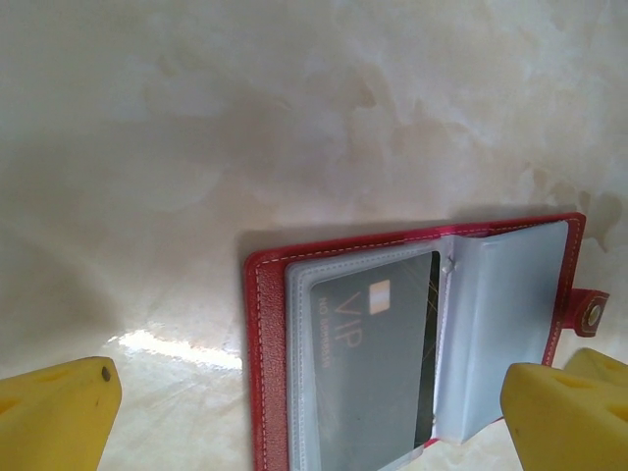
Tell me the distance from the viewpoint to the holder located at x=265, y=373.
Options: 65 millimetres | 129 millimetres
129 millimetres
Estimate the distance between the camera and point x=158, y=363.
Options: 117 millimetres | 199 millimetres
117 millimetres
Quick one: depth of the dark credit card located at x=378, y=362?
Options: 72 millimetres | 38 millimetres | 136 millimetres | 20 millimetres
136 millimetres
How far is point x=574, y=48 from me, looking through this camera?
Options: 245 millimetres | 155 millimetres | 98 millimetres
155 millimetres
What is the distance between the camera and point x=120, y=366?
Options: 113 millimetres | 52 millimetres | 76 millimetres | 35 millimetres
113 millimetres
Of the two, point x=464, y=132 and point x=364, y=49, which is closest to the camera?
Options: point x=364, y=49 | point x=464, y=132
point x=364, y=49
